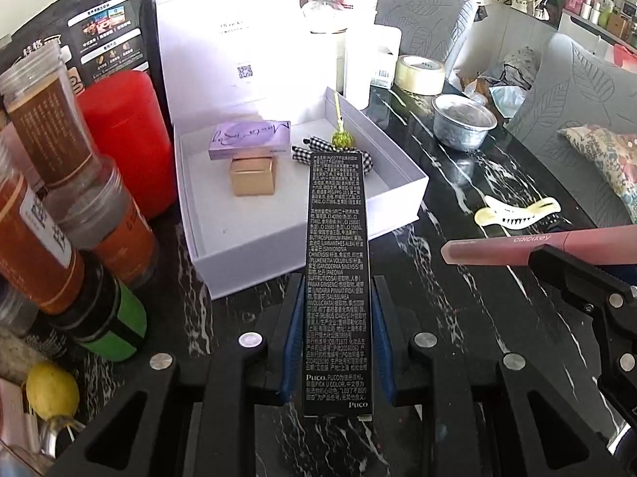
the depth move for the stick at pixel (343, 138) to reach the white gift box at pixel (287, 247), relative to the camera, is closer
The small gold box at pixel (254, 177) is the target; the vertical direction the slim black Puco carton at pixel (338, 266) needs to travel in the image is up.
The way the white gift box at pixel (287, 247) must go, vertically in the frame, to land at the stick at pixel (343, 138) is up.
the depth move for the slim black Puco carton at pixel (338, 266) to reach the small gold box at pixel (254, 177), relative to the camera, is farther
